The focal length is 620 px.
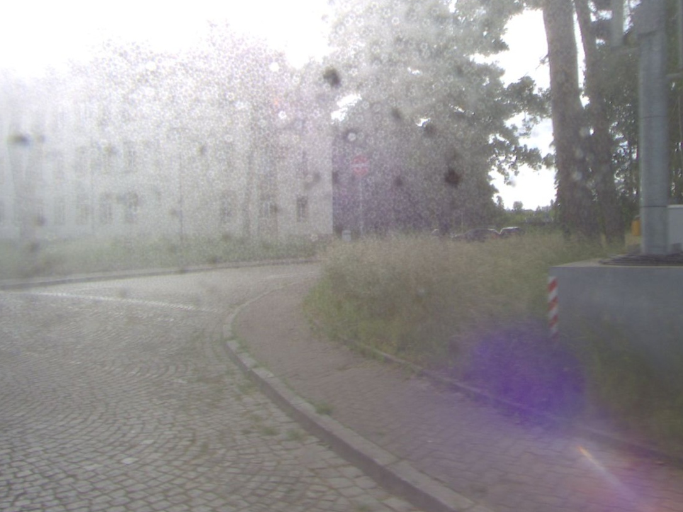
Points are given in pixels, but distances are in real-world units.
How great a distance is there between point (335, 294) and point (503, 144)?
12391 millimetres

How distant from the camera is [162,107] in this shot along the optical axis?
4360 centimetres

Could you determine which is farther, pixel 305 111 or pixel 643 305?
pixel 305 111

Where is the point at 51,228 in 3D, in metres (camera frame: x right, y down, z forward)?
(-23.12, -2.23, 52.05)

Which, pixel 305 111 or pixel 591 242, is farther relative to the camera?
pixel 305 111

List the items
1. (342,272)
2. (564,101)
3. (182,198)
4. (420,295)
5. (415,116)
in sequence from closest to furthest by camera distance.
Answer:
(420,295), (342,272), (564,101), (415,116), (182,198)

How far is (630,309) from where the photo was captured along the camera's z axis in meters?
4.56

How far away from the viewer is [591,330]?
15.4 ft

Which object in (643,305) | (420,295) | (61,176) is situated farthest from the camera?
(61,176)

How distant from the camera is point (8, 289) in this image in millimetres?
18075

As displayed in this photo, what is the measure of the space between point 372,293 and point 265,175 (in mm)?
41714

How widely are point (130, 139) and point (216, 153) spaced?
628cm

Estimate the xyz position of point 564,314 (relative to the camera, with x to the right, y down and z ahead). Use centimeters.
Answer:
(170, 43, 459)

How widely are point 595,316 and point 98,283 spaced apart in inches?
655

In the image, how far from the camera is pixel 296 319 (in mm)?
10393

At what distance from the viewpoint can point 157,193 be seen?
44.3 meters

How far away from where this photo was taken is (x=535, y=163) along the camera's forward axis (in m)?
21.9

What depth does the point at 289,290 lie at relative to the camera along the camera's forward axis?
15236mm

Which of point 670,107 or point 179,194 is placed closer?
point 670,107

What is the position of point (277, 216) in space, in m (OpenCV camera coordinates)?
(-5.04, -3.10, 50.19)

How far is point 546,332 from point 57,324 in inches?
347

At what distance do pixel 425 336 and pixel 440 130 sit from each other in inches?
504

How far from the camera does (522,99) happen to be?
794 inches
